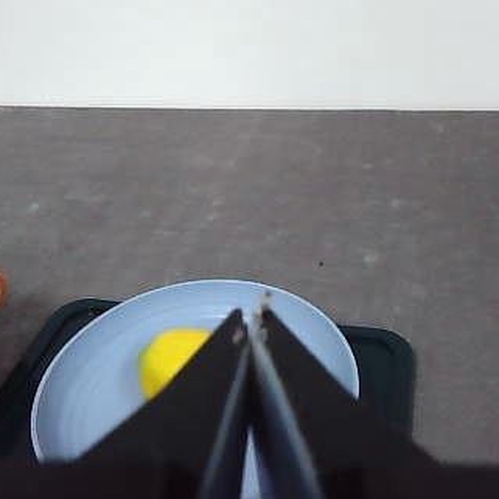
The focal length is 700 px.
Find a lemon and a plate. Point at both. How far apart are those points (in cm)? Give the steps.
Lemon: pixel (170, 350), depth ≈ 41.8 cm
Plate: pixel (87, 395), depth ≈ 45.5 cm
Offset in the image plane ≈ 6.9 cm
Depth offset = 45.5 − 41.8 = 3.7 cm
Total distance = √(offset in the image plane² + depth offset²) = √(6.9² + 3.7²) = 7.8 cm
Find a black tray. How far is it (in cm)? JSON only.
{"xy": [384, 356], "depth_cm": 47.5}
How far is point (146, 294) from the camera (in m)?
0.509
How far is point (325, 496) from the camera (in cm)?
7.1
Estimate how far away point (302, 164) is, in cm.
71.7
